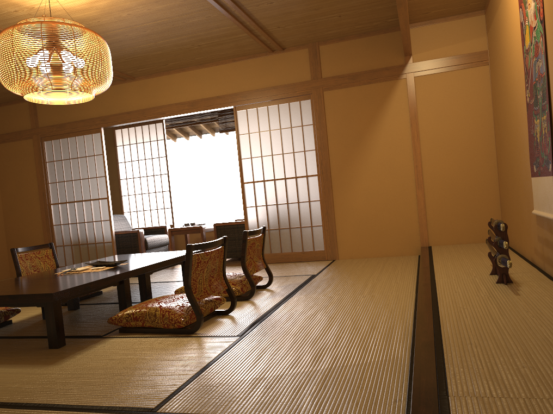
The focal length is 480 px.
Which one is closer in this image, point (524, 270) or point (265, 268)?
point (524, 270)

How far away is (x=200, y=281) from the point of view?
9.85 feet

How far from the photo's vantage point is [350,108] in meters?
5.45

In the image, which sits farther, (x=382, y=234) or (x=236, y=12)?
(x=382, y=234)

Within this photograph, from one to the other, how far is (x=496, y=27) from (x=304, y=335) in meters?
3.46

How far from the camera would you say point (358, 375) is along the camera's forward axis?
1.99m

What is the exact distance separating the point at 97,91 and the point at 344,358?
299cm

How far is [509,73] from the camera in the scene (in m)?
3.97

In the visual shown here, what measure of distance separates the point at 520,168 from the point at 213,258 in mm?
2544

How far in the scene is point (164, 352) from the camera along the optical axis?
101 inches

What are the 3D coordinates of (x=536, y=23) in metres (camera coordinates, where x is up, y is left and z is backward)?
(1.12, -1.58, -2.96)

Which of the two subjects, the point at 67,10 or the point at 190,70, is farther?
the point at 190,70

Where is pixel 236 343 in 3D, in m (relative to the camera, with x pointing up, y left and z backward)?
(-0.75, 0.22, -2.62)

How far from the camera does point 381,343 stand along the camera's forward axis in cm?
238

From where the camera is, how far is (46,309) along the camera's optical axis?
288cm

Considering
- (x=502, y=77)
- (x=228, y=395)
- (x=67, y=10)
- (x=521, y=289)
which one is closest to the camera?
(x=228, y=395)

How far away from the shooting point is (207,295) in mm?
3015

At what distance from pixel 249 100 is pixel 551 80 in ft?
11.8

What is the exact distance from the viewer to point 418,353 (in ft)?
6.28

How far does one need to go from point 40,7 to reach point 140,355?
3.02 meters

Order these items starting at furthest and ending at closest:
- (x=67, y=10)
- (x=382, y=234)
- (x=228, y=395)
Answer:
(x=382, y=234) → (x=67, y=10) → (x=228, y=395)

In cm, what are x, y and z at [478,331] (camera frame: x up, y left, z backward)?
(-55, -90, -213)

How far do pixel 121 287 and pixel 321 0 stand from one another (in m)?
3.01
